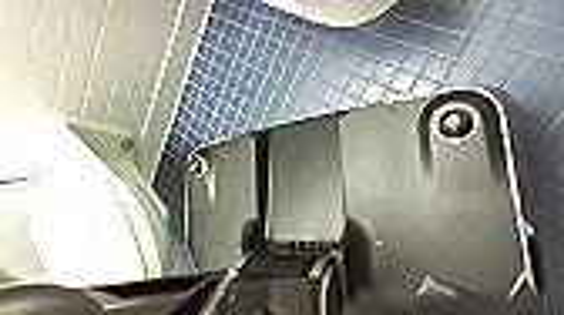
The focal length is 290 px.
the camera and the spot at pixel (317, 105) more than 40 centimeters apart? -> yep
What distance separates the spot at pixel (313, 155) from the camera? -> The distance between the lens and the spot at pixel (313, 155) is 59.4 centimeters.
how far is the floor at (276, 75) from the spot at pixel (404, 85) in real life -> The spot at pixel (404, 85) and the floor at (276, 75) are 37.7 centimeters apart.
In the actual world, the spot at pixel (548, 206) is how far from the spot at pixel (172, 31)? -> Going straight from the spot at pixel (548, 206) to the spot at pixel (172, 31) covers 114.3 centimeters.
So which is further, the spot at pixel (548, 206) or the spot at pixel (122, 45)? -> Of the spot at pixel (548, 206) and the spot at pixel (122, 45), the camera is farther from the spot at pixel (122, 45).
